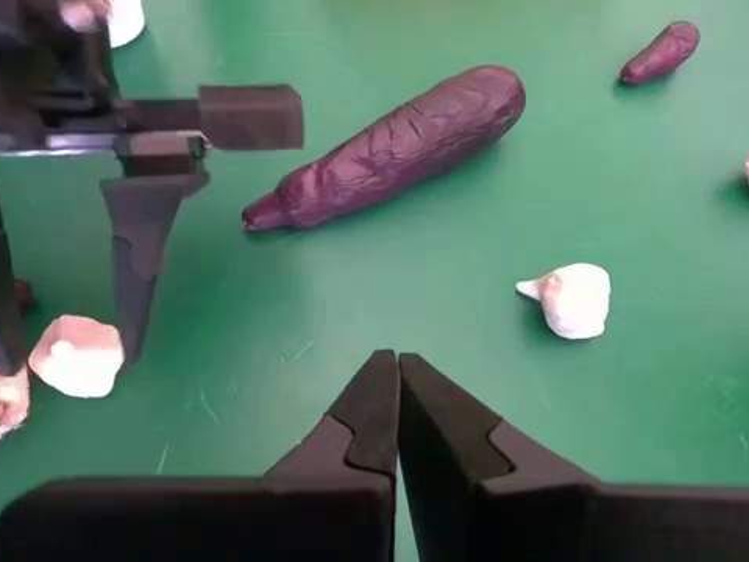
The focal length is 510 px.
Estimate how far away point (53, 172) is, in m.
0.271
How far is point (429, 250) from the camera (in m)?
0.256
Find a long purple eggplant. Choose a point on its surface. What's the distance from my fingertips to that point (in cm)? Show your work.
Where the fingertips would meet: pixel (404, 369), depth: about 10.9 cm
Long purple eggplant: pixel (395, 144), depth: about 24.4 cm
Forward = object depth - fingertip depth = 24.4 - 10.9 = 13.5 cm
Right of the fingertips: about 0.9 cm
Down from the fingertips: about -8.5 cm
Total distance = sqrt(forward^2 + right^2 + down^2) = sqrt(13.5^2 + 0.9^2 + (-8.5)^2) = 16.0 cm
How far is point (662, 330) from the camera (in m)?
0.240
